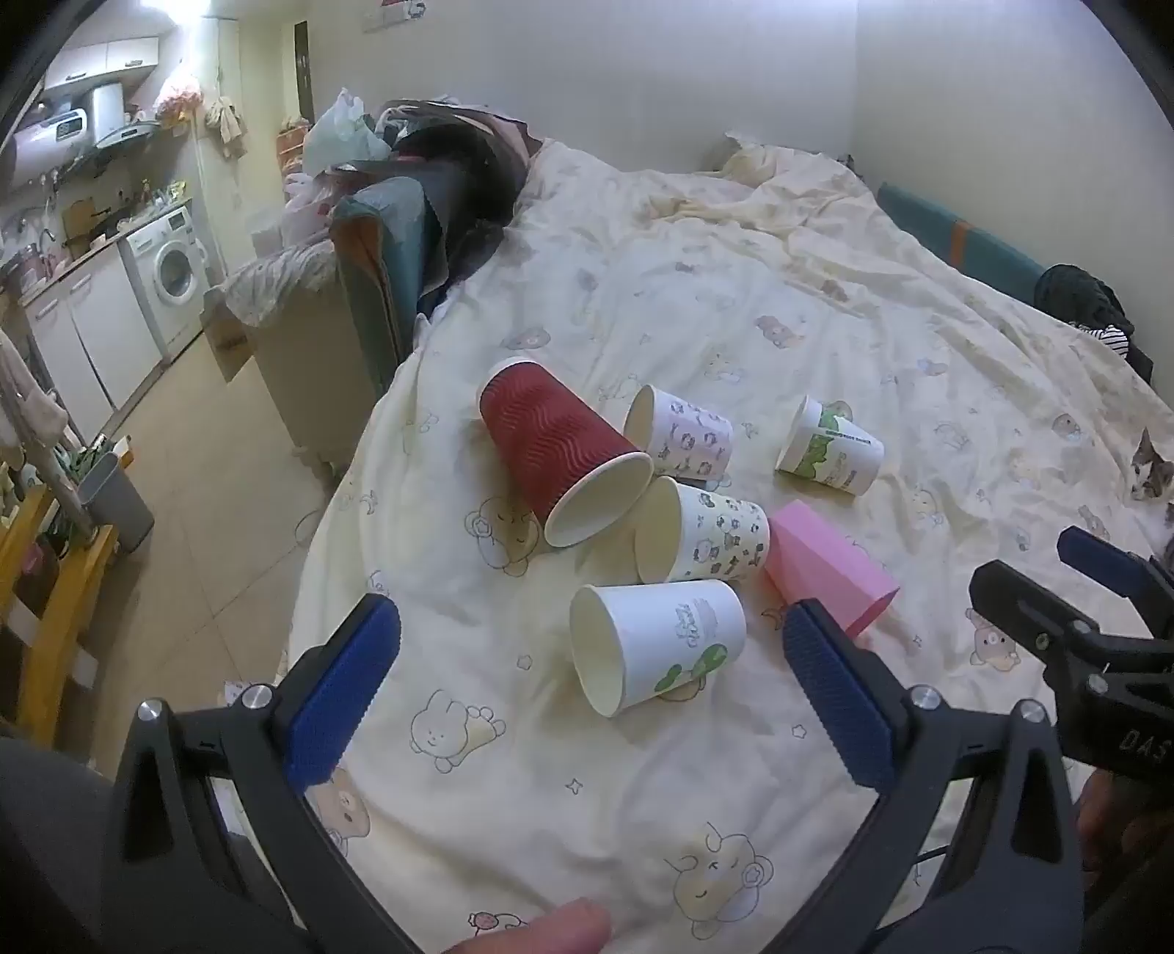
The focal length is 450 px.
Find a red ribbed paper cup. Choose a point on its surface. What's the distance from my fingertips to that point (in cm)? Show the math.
Where the fingertips would meet: pixel (588, 589), depth ≈ 13.1 cm
Red ribbed paper cup: pixel (577, 472), depth ≈ 26.7 cm
Forward = object depth - fingertip depth = 26.7 - 13.1 = 13.6 cm
Right of the fingertips ≈ -0.7 cm
Down from the fingertips ≈ -3.4 cm
Straight-line distance = sqrt(forward^2 + right^2 + down^2) = sqrt(13.6^2 + (-0.7)^2 + (-3.4)^2) = 14.0 cm
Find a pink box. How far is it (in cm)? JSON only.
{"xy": [813, 561], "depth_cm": 25.4}
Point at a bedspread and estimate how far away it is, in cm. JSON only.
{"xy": [483, 800], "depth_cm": 17.3}
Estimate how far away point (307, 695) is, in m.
0.064
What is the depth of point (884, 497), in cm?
34.7
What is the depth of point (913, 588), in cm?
28.3
